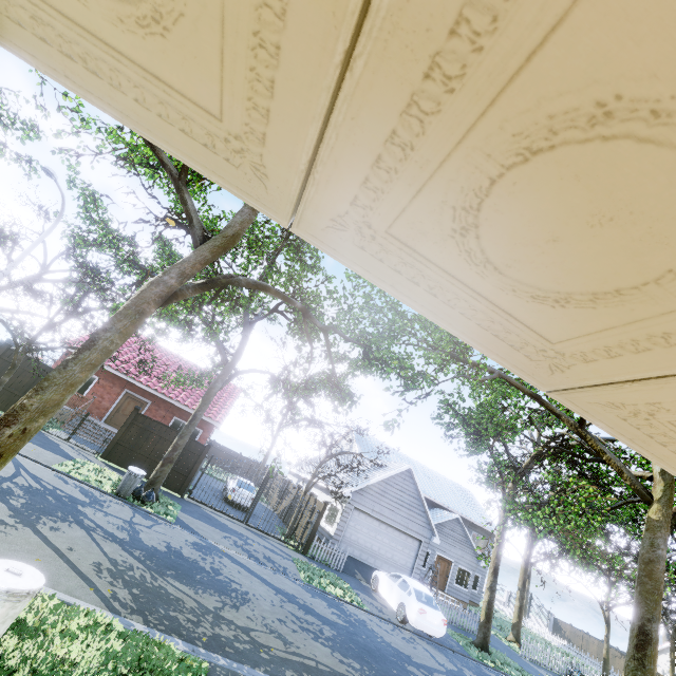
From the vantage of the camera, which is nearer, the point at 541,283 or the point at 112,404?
the point at 541,283

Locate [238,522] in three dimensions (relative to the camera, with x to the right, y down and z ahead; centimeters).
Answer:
(-491, 907, 1664)

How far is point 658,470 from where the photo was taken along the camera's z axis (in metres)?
8.22

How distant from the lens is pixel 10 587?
345 cm

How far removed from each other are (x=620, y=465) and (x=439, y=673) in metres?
8.59

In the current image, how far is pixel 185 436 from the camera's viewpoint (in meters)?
14.2

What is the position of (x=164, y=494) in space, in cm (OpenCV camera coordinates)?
(-761, 687, 1480)

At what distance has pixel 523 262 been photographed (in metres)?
0.74

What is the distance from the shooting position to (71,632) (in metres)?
4.76

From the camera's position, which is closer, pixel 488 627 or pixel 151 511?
pixel 151 511

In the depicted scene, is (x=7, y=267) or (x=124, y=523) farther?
(x=7, y=267)

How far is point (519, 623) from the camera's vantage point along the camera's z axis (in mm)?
21500

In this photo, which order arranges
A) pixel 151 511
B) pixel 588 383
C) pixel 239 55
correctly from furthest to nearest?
pixel 151 511, pixel 588 383, pixel 239 55

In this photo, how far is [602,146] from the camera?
498mm

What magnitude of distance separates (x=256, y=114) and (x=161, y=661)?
7.28 m

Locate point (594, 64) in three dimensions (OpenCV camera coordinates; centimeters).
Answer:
(33, -35, 43)

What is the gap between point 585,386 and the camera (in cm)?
103

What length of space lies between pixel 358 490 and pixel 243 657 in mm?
14695

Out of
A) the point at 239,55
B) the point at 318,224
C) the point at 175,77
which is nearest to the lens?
the point at 239,55

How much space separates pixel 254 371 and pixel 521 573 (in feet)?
73.9

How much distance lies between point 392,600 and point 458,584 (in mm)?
14950

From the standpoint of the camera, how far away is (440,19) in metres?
0.46

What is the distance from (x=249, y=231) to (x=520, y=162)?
17985 mm
